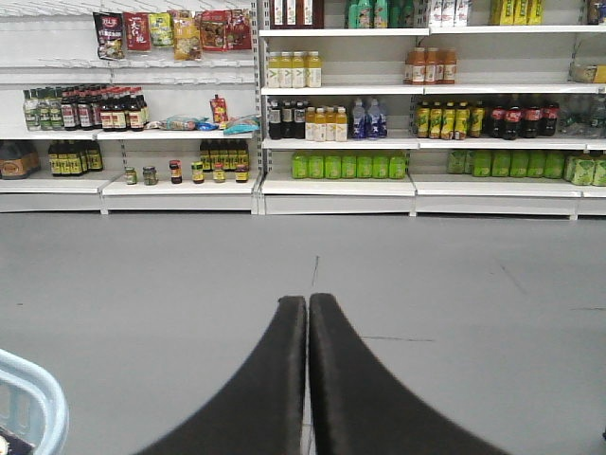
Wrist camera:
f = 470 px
the surface at 467,192 depth estimate ... 2.62 metres
the surface at 151,190 range from camera ... 2.75 metres
farther item, the surface at 516,268 vs the surface at 257,75 ... the surface at 257,75
